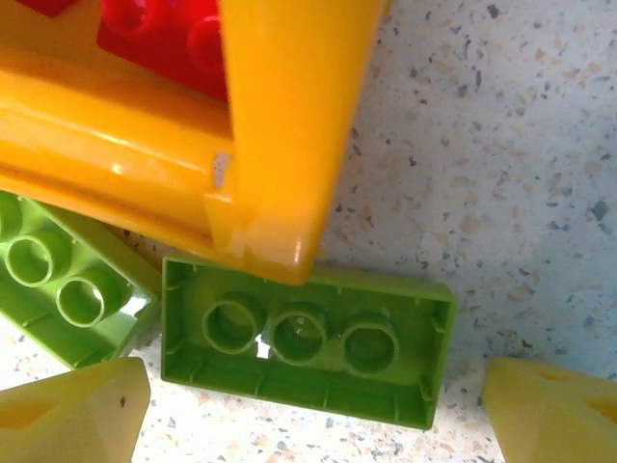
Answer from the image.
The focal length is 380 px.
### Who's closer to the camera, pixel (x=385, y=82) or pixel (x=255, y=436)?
pixel (x=385, y=82)

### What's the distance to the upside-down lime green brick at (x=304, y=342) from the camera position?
about 3.5 inches

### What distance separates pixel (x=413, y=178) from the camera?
about 3.4 inches

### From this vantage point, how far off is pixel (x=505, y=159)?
about 3.3 inches

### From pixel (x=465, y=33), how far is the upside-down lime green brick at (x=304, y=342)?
about 3.0 inches

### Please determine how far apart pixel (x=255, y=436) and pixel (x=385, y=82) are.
about 3.9 inches

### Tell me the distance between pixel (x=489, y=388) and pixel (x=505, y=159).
about 2.2 inches

